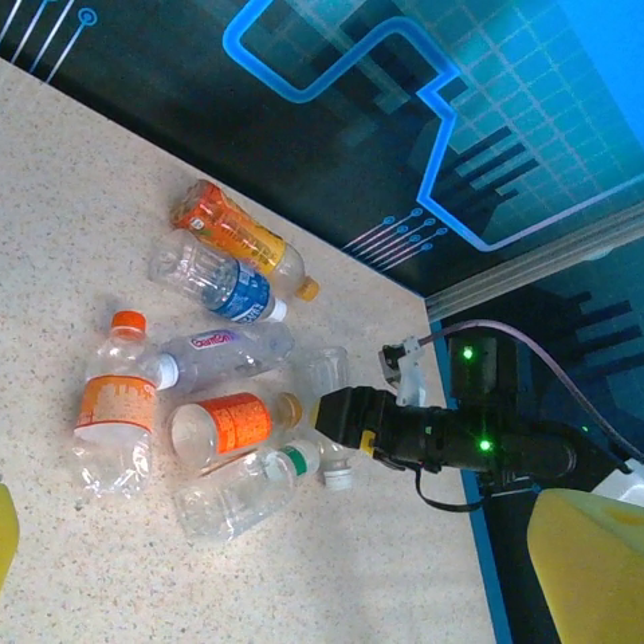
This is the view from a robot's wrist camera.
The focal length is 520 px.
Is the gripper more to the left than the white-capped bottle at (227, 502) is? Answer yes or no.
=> No.
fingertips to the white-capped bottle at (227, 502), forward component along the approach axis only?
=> 254 mm.
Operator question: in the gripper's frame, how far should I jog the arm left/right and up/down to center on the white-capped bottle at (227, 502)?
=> Left 37 mm; down 263 mm.
